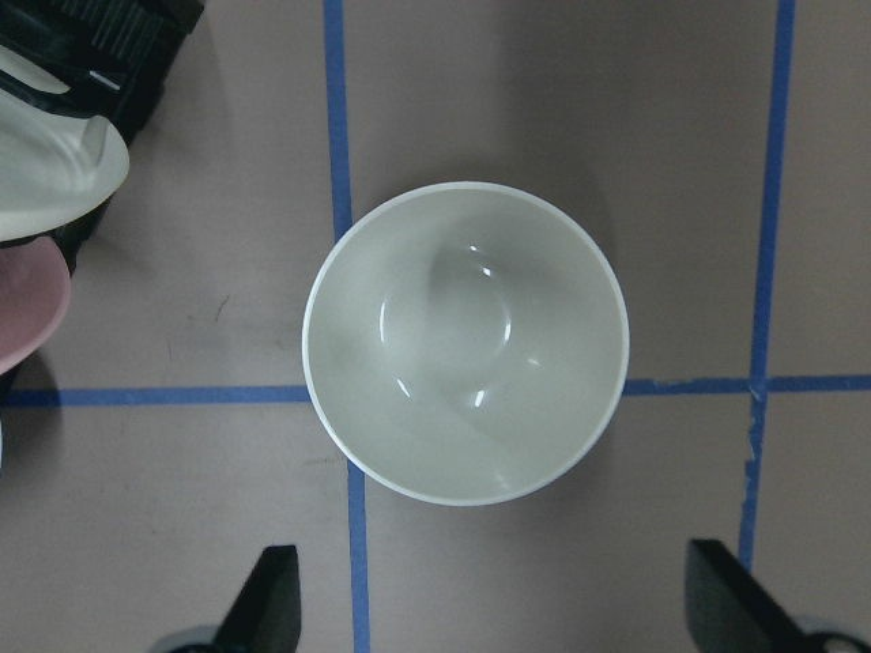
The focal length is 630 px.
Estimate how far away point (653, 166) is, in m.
0.347
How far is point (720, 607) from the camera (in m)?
0.125
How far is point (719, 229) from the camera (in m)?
0.355
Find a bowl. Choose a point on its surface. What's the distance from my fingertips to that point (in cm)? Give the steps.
Where the fingertips would meet: at (488, 555), depth ≈ 16.0 cm
Bowl: at (467, 325), depth ≈ 36.1 cm
Forward = object depth - fingertip depth = 36.1 - 16.0 = 20.1 cm
Right of the fingertips ≈ 0.4 cm
Down from the fingertips ≈ -5.9 cm
Total distance = √(forward² + right² + down²) = √(20.1² + 0.4² + (-5.9)²) = 21.0 cm
